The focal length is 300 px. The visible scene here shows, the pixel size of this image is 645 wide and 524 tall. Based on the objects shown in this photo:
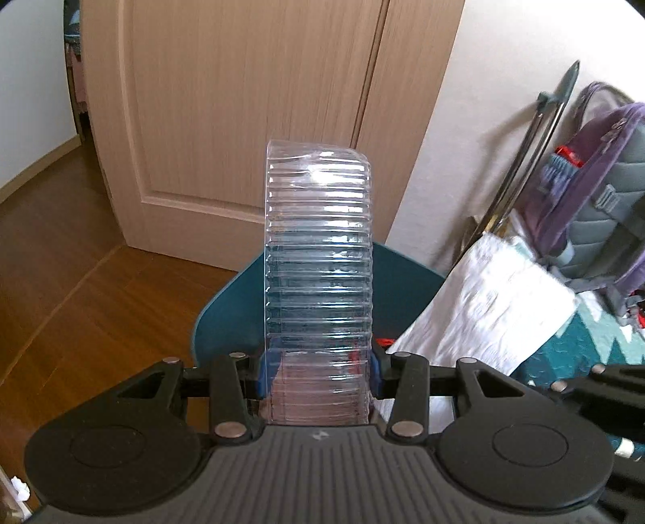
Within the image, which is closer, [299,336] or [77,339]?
[299,336]

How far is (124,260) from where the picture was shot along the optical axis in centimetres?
81.2

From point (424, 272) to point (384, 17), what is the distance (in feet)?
1.36

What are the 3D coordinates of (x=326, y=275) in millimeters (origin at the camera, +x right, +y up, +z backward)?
(3, -2, -118)

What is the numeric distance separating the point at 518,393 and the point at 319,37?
54.3cm

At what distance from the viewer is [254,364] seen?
3.97 inches

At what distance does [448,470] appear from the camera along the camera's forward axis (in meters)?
0.04

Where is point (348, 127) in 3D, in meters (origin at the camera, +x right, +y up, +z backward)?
(0.054, 0.263, -0.518)

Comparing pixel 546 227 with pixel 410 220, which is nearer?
pixel 546 227

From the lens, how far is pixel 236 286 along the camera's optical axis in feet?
0.91

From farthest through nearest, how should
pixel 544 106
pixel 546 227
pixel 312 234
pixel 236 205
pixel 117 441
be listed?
pixel 236 205 → pixel 546 227 → pixel 544 106 → pixel 312 234 → pixel 117 441

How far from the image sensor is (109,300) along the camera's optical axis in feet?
2.34

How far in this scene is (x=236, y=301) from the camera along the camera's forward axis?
0.28m

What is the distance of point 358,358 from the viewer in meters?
0.12

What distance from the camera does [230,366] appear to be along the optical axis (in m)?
0.09

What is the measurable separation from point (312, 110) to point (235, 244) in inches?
15.75

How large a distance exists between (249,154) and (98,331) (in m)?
0.61

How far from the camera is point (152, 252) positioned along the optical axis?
2.778 ft

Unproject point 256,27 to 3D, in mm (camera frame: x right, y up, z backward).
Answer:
(-109, 420, -393)

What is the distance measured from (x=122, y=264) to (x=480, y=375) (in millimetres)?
984

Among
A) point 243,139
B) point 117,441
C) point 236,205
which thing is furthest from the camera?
point 236,205

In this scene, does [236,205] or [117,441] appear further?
[236,205]

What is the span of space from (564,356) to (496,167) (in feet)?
1.39
